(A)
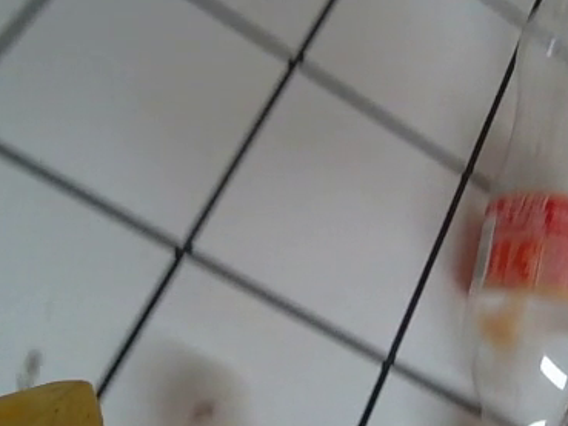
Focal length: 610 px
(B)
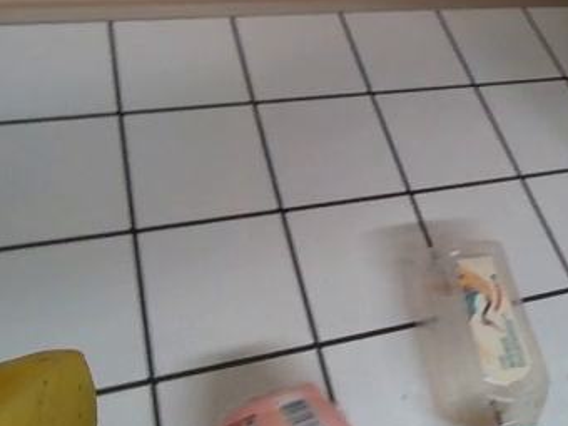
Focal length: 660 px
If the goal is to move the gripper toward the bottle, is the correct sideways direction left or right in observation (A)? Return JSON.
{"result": "right"}
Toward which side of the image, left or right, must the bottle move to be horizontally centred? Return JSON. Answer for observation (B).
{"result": "left"}
